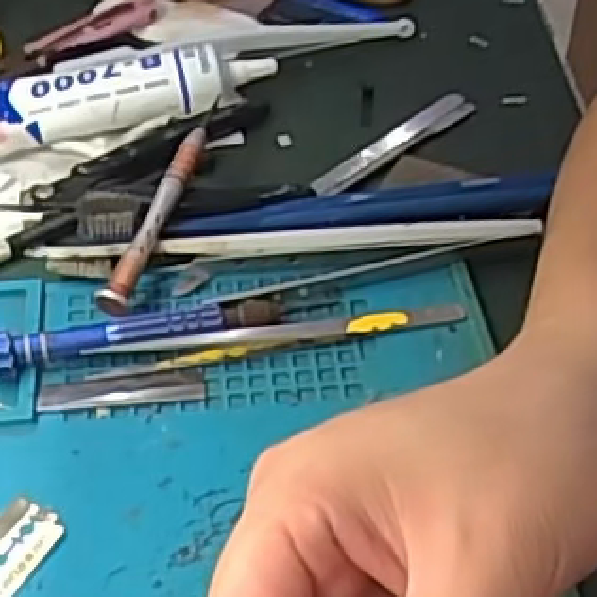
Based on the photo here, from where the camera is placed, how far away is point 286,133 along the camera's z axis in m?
0.466

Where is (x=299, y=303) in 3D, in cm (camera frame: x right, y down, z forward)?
(0.0, 0.2, 38.9)

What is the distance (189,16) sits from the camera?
0.532m

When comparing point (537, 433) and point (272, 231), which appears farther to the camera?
point (272, 231)

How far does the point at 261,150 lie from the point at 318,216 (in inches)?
2.61

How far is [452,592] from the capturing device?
216 mm

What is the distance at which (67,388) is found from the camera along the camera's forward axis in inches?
14.34

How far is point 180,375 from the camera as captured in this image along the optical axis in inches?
14.44

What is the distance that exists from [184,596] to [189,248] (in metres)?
0.140

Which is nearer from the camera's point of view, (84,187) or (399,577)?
(399,577)

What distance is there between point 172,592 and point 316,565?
9.4cm

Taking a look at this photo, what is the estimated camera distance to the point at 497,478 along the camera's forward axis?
0.228 metres

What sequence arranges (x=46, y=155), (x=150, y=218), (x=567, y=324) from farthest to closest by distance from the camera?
(x=46, y=155), (x=150, y=218), (x=567, y=324)

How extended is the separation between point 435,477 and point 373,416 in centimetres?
2.3

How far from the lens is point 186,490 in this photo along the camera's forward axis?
33.3 cm

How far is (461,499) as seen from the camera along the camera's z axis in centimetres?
22.6

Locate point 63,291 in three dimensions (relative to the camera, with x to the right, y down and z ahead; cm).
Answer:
(-8.8, -0.3, 39.7)

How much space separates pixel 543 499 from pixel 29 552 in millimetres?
163

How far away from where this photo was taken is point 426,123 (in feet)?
1.540

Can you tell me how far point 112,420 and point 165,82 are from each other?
0.169 meters

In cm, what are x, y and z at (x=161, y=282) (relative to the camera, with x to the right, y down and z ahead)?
(-5.1, -0.6, 39.7)

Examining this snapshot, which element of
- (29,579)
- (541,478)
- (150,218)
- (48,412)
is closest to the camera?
(541,478)

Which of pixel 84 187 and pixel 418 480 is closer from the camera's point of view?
pixel 418 480
